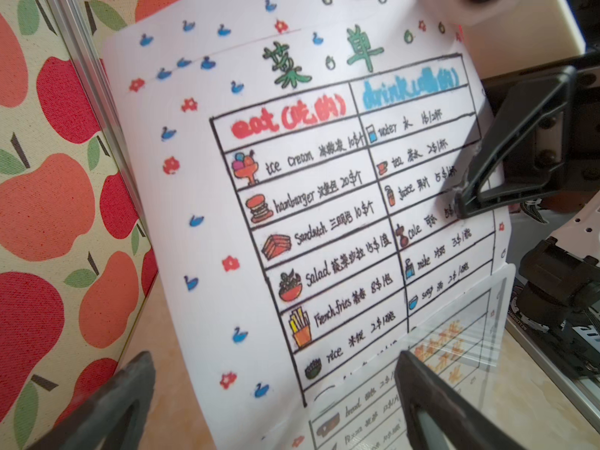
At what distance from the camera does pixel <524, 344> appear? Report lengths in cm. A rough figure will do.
Looks like 47 centimeters.
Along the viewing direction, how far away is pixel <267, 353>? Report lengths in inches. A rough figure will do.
Around 4 inches.
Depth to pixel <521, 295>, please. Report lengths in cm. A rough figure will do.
Somewhere near 51 centimeters.
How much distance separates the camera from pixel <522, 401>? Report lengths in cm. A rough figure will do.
Roughly 41 centimeters from the viewpoint.
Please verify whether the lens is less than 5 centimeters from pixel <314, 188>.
no
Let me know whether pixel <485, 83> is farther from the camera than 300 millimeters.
no
